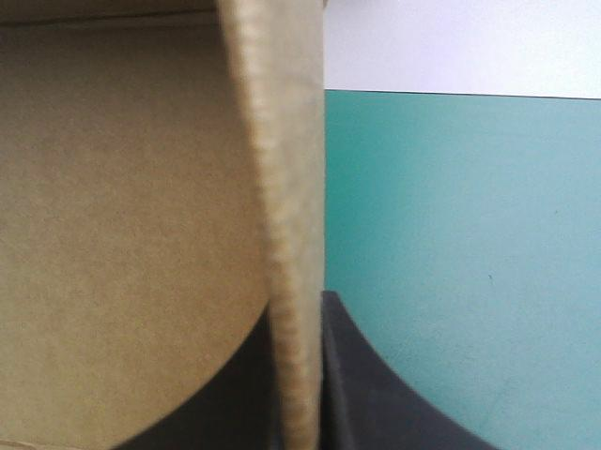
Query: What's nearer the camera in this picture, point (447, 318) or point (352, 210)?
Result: point (447, 318)
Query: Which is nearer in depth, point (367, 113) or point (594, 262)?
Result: point (594, 262)
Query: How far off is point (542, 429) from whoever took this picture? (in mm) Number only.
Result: 348
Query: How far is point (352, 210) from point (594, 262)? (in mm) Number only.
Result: 223
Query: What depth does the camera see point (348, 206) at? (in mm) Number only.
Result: 503
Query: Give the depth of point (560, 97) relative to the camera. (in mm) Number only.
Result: 496
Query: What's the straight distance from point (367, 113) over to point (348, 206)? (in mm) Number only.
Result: 132
